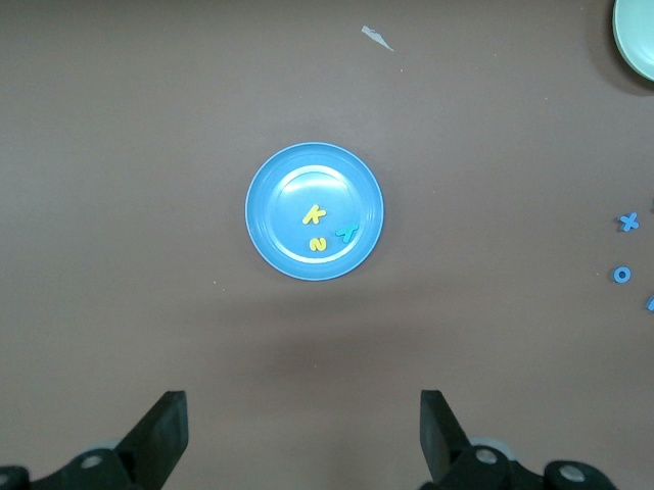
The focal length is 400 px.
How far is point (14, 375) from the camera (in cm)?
61.3
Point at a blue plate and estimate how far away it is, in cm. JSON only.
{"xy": [314, 203], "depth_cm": 58.1}
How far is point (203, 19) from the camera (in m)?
0.559
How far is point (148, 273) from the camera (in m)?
0.597
